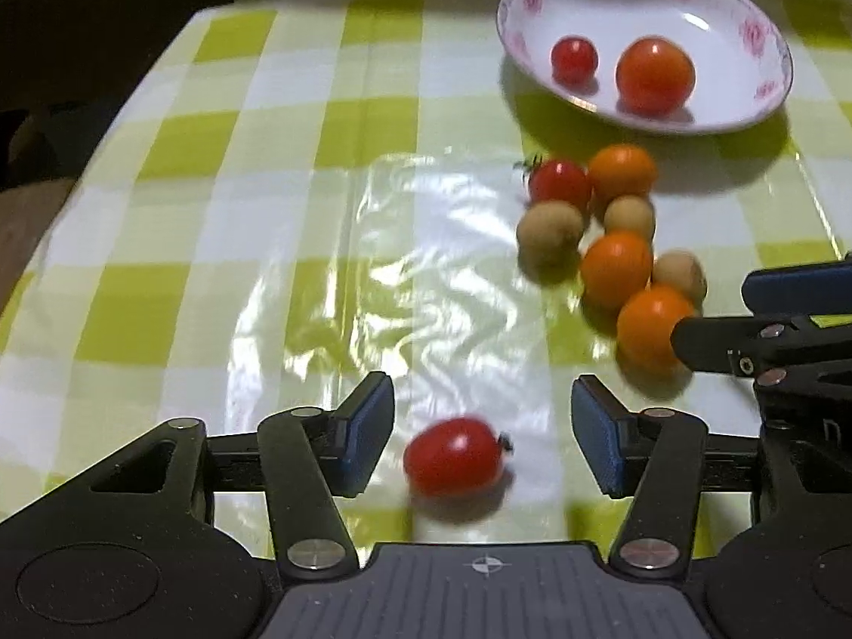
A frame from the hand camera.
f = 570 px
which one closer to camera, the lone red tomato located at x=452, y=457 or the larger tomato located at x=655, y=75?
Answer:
the lone red tomato
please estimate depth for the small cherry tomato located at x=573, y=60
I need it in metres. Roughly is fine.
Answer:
0.29 m
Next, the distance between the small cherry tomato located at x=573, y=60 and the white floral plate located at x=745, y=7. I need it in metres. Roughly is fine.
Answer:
0.14 m
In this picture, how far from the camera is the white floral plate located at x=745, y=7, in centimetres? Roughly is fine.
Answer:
32 cm
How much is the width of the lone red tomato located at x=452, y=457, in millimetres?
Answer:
37 mm
